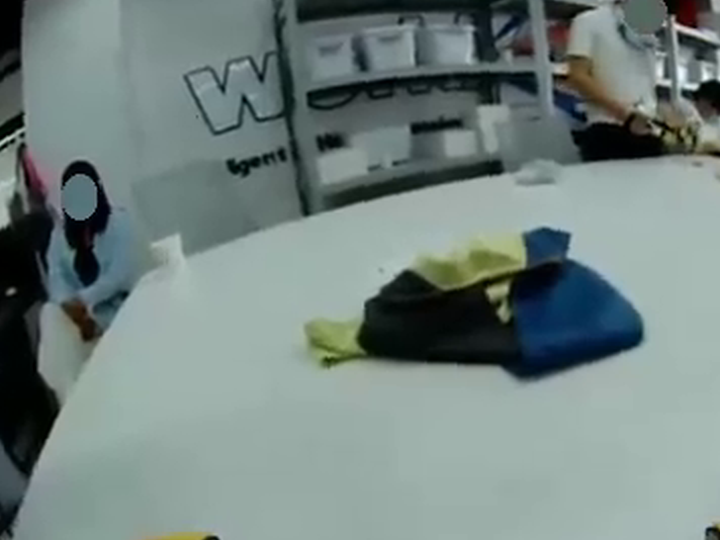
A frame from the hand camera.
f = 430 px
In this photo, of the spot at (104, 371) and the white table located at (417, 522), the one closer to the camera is the white table located at (417, 522).
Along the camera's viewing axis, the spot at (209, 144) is 2550mm out.
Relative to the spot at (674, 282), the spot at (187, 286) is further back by 406mm.
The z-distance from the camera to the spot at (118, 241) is 1806mm.
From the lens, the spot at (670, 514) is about 153mm away.
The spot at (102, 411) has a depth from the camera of 412mm.
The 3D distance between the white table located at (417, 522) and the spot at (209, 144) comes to 2721mm.
